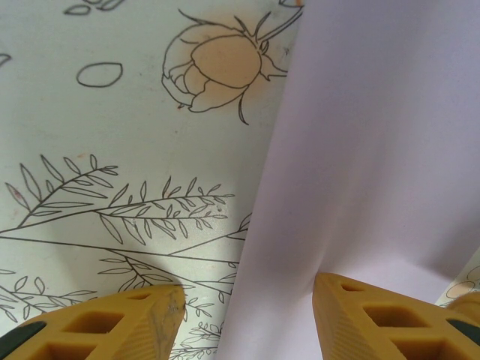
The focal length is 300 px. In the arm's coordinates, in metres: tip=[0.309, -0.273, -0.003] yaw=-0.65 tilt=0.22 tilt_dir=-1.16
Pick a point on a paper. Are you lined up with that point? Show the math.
Paper: at (375, 150)
Going straight down, the gripper lands at: (242, 290)
Offset right in the picture ≈ 0.034 m
Offset up in the picture ≈ 0.046 m
Picture right, in the arm's axes = (cos(yaw), sin(yaw)) = (cos(-0.65), sin(-0.65)) = (0.796, -0.605)
Picture up, in the arm's axes = (-sin(yaw), cos(yaw)) = (0.605, 0.796)
Move = offset right × picture right + offset up × picture up = 0.034 × (0.796, -0.605) + 0.046 × (0.605, 0.796) = (0.055, 0.016) m
Goal = tip + move = (0.309, -0.273) + (0.055, 0.016) = (0.364, -0.257) m
Distance to move = √(0.055² + 0.016²) = 0.057 m
Lined up (within 0.02 m)? 0.057 ≥ 0.02, so no
